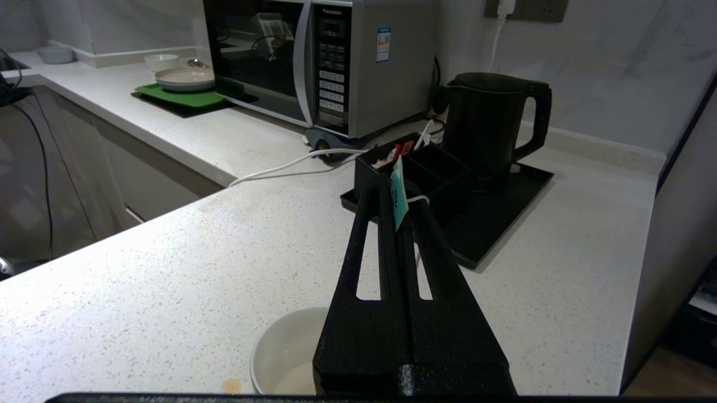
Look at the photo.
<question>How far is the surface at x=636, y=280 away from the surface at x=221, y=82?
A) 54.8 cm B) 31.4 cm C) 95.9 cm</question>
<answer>C) 95.9 cm</answer>
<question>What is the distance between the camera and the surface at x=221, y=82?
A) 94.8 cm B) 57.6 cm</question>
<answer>A) 94.8 cm</answer>
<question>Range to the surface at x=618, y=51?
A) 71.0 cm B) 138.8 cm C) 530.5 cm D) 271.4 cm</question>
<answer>A) 71.0 cm</answer>
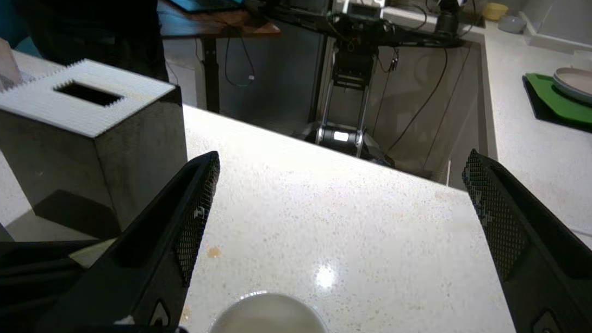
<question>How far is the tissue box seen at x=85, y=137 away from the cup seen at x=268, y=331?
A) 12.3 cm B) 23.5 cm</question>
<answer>B) 23.5 cm</answer>
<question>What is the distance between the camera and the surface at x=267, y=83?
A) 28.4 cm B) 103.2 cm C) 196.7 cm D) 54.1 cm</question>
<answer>C) 196.7 cm</answer>
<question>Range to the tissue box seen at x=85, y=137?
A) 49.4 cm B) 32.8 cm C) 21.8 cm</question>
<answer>B) 32.8 cm</answer>
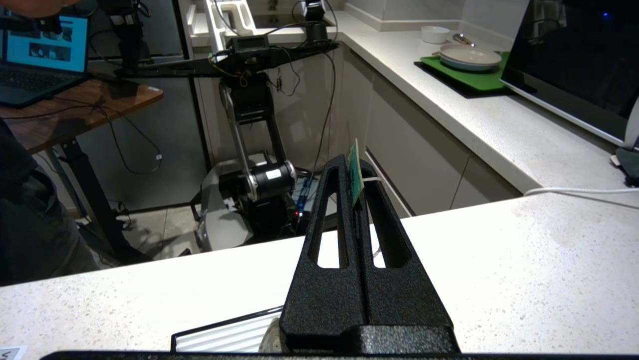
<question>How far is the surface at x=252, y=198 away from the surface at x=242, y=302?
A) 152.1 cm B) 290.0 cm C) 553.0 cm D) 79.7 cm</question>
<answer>D) 79.7 cm</answer>
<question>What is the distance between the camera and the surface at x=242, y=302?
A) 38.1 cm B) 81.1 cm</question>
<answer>A) 38.1 cm</answer>
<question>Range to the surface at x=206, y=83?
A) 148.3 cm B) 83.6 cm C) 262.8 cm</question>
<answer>A) 148.3 cm</answer>
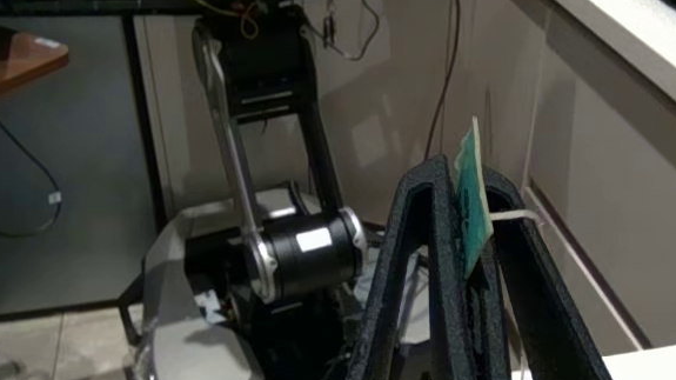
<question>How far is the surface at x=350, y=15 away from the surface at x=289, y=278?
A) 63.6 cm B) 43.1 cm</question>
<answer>A) 63.6 cm</answer>
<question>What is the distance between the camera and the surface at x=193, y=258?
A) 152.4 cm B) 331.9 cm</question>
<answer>A) 152.4 cm</answer>
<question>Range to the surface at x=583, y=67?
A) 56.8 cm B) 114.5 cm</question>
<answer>B) 114.5 cm</answer>
